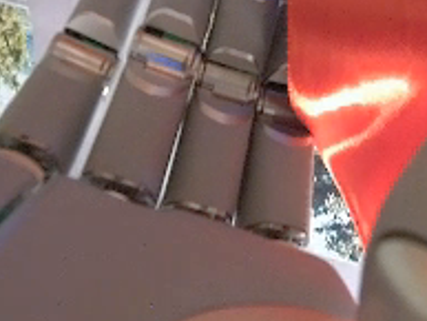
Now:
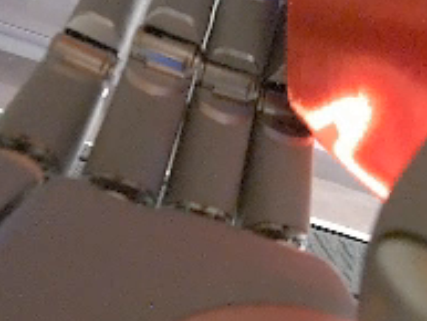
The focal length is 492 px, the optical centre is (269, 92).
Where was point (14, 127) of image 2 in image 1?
on the gripper
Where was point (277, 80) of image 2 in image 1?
moved
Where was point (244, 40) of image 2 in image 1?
moved
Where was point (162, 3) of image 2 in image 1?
moved
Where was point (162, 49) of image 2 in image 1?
moved
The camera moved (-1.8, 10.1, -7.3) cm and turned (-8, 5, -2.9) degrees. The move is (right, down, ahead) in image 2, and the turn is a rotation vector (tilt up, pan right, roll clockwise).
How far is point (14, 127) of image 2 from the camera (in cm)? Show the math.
Same point in image 1: it moves with the camera, so can't triangulate
Estimated depth ≈ 9.4 cm
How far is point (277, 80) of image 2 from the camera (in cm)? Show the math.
Same point in image 1: it moved, so can't triangulate
Estimated depth ≈ 11.8 cm
